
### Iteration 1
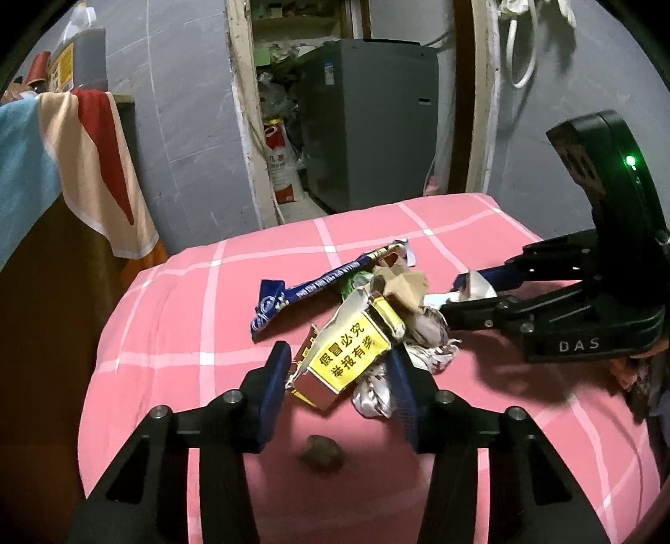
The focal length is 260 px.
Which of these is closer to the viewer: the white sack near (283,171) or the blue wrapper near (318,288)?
the blue wrapper
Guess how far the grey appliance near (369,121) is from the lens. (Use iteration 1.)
33.0in
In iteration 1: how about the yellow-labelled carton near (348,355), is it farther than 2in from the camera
yes

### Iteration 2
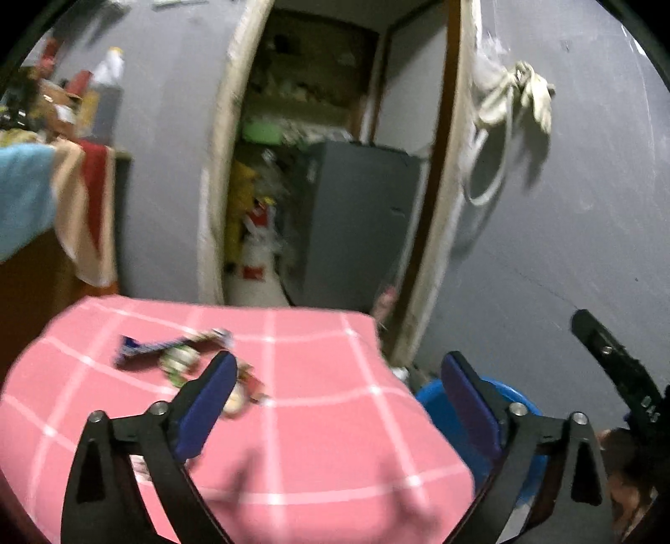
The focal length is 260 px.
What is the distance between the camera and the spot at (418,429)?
7.9in
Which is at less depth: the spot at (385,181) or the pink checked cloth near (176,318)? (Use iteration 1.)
the pink checked cloth near (176,318)
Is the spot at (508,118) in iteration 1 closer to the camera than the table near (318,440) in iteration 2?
no
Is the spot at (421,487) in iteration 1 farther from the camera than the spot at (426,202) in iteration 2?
no
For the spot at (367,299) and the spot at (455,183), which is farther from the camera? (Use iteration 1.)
the spot at (455,183)
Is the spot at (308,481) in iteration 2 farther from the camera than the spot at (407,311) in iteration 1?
yes
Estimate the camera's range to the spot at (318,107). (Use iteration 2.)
62.3in
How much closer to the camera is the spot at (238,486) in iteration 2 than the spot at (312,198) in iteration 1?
52.1in
